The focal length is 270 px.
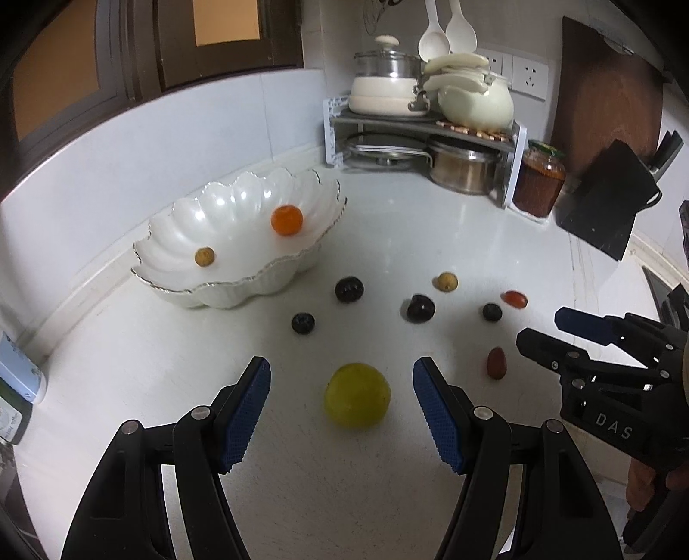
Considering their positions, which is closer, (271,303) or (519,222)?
(271,303)

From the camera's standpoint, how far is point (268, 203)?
0.40m

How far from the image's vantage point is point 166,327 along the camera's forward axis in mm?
259

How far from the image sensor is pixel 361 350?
0.24 meters

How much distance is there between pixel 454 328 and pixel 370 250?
0.15m

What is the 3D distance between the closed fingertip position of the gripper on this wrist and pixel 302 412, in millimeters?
95

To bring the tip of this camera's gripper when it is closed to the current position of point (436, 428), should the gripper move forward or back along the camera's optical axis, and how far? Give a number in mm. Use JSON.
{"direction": "back", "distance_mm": 49}

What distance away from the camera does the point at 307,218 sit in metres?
0.36

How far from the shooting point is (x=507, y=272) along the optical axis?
0.30 meters

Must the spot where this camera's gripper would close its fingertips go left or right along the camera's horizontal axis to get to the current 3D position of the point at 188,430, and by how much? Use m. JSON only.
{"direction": "left", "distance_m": 0.047}

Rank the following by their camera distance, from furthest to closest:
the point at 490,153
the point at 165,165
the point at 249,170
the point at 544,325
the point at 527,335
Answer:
the point at 249,170, the point at 490,153, the point at 165,165, the point at 544,325, the point at 527,335

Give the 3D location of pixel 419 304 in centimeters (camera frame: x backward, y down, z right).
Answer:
(-24.3, 1.2, 7.3)

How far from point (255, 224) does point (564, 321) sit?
16.09 inches

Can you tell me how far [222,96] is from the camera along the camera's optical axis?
0.33 metres

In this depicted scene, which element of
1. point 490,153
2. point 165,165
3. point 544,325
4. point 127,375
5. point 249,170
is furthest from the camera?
point 249,170

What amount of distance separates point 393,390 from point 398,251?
190 millimetres

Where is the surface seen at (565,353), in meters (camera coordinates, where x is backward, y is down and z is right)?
(-0.105, 0.033, 0.123)

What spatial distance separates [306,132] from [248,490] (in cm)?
64.2

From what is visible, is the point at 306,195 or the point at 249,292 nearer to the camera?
the point at 249,292

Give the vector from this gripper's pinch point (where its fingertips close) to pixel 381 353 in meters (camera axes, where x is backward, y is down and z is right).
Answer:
(-0.102, 0.020, 0.036)

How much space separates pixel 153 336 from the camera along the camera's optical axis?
250 mm

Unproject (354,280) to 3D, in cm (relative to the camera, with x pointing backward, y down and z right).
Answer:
(-26.8, -1.2, 1.2)

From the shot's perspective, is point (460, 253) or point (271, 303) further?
point (460, 253)

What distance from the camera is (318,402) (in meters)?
0.20

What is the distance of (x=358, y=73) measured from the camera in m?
0.40

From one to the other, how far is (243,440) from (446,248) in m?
0.34

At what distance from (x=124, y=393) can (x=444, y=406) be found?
0.981ft
